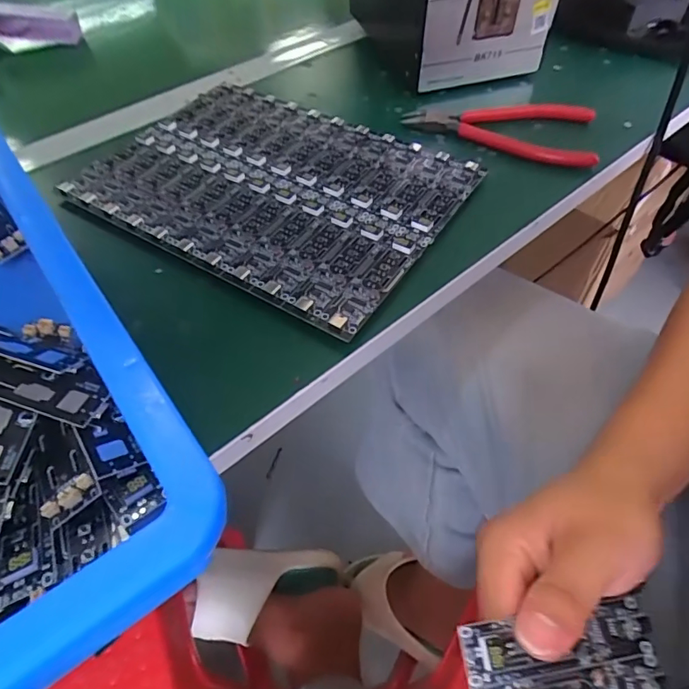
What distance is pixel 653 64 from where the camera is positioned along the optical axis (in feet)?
1.580

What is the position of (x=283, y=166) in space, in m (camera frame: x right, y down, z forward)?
(-0.045, -0.133, 0.371)

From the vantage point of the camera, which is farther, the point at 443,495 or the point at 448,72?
the point at 443,495

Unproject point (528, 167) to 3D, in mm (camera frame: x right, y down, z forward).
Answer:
(141, -136, 381)

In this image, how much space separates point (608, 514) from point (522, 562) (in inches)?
1.90

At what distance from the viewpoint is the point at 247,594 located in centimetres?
64.4

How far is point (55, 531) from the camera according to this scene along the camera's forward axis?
0.205m

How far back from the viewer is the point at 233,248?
0.317 meters

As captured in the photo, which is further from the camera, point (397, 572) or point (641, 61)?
point (397, 572)

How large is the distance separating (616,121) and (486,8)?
0.467 ft

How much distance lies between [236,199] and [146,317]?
10.9 cm

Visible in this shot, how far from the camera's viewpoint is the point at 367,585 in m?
0.708

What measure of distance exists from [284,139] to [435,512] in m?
0.399

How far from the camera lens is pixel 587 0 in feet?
1.549

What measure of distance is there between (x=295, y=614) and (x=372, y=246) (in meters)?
0.528

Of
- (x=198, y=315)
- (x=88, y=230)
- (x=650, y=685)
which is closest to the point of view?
(x=650, y=685)

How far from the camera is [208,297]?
0.983 feet

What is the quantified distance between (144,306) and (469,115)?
294mm

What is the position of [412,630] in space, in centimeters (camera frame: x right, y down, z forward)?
(9.0, 37.4, 65.2)

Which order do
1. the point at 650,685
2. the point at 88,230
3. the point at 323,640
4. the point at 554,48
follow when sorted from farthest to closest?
the point at 323,640
the point at 554,48
the point at 88,230
the point at 650,685

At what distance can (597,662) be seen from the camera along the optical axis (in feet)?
0.738

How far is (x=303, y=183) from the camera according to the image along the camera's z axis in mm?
358

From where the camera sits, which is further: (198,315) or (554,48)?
(554,48)
